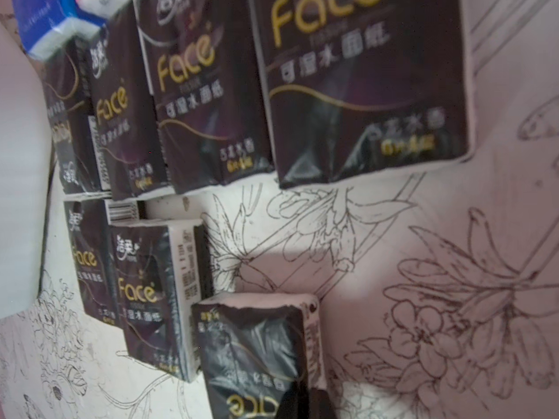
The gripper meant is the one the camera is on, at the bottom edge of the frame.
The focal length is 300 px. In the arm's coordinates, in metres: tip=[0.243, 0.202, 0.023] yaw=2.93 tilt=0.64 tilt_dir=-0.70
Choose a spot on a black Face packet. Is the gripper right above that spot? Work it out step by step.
Black Face packet: at (130, 147)
Spot straight below the gripper: (306, 408)
Error right in the image ≈ -0.075 m
Error up in the image ≈ 0.079 m
Image right, in the arm's axes = (cos(yaw), sin(yaw)) = (cos(2.93), sin(2.93)) = (-0.978, 0.210)
Image up, in the arm's axes = (-sin(yaw), cos(yaw)) = (-0.210, -0.978)
Move = error right * image right + error up * image up = -0.075 * (-0.978, 0.210) + 0.079 * (-0.210, -0.978) = (0.057, -0.093) m
New position = tip + move = (0.243, 0.202) + (0.057, -0.093) = (0.300, 0.109) m
Length of the move = sqrt(0.057^2 + (-0.093)^2) = 0.109 m
Lined up (within 0.02 m)? 0.109 >= 0.02, so no
